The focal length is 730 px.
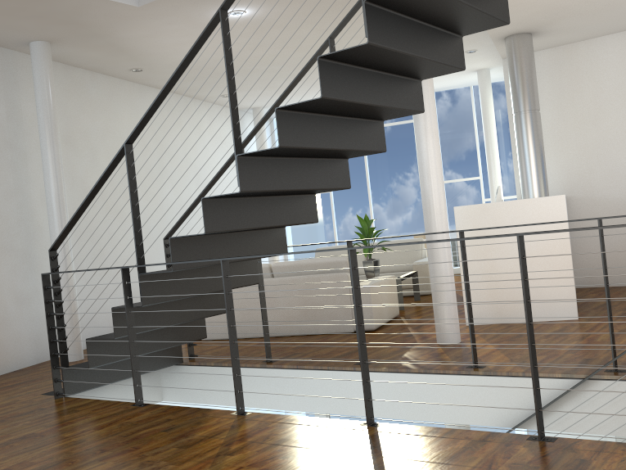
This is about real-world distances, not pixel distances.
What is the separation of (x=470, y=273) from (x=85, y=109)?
3612 millimetres

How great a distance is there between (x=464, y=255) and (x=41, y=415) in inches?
90.8

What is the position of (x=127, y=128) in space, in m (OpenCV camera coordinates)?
(-1.77, -1.01, 6.92)

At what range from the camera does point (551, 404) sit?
11.2ft

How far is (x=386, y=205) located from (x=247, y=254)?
6016 millimetres

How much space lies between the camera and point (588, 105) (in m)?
6.44

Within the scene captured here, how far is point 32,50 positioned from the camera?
541cm

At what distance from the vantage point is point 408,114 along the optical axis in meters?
3.69

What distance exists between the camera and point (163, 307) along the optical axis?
4121mm

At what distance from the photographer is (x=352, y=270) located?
2.86 meters

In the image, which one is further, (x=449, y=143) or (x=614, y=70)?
(x=449, y=143)

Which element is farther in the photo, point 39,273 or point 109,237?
point 109,237

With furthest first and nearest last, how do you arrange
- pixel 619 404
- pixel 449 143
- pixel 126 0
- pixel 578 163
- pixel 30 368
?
1. pixel 449 143
2. pixel 578 163
3. pixel 30 368
4. pixel 126 0
5. pixel 619 404

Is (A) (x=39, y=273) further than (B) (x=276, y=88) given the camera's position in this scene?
No

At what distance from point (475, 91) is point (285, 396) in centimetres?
618

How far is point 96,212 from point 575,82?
4.41m

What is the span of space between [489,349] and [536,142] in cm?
237

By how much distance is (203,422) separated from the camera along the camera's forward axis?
10.6 ft

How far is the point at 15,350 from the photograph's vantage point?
5305 mm

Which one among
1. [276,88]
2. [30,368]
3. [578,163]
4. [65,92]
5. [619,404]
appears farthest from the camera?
[276,88]

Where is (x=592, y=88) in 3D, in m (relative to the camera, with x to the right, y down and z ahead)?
(2.48, -1.29, 6.40)

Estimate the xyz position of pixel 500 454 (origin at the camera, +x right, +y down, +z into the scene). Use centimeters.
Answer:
(61, 72, 238)

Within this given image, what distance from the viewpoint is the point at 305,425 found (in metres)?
2.98
